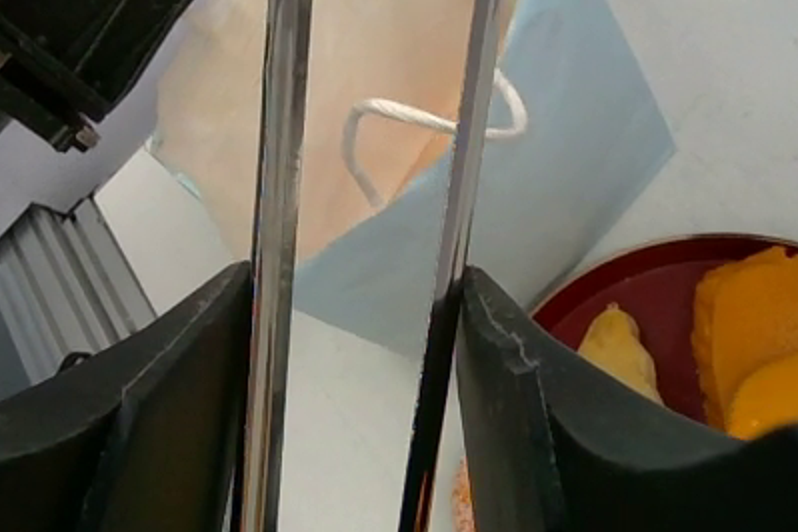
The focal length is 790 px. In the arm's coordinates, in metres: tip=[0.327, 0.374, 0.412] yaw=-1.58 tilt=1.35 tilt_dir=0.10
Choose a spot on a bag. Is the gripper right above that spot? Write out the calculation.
Bag: pixel (581, 139)
Spot straight below the gripper: (664, 471)
Gap right in the image ~ 0.000 m
Gap up in the image ~ 0.153 m
Image right, in the arm's axes = (cos(yaw), sin(yaw)) = (cos(-1.58), sin(-1.58)) = (-0.009, -1.000)
Image up, in the arm's axes = (-sin(yaw), cos(yaw)) = (1.000, -0.009)
Move = gap right * image right + gap up * image up = 0.000 * (-0.009, -1.000) + 0.153 * (1.000, -0.009) = (0.153, -0.001) m
Target = tip + move = (0.327, 0.374) + (0.153, -0.001) = (0.480, 0.373) m
Distance to move = sqrt(0.153**2 + (-0.001)**2) = 0.153 m
Lined up (within 0.02 m)? 0.153 >= 0.02, so no
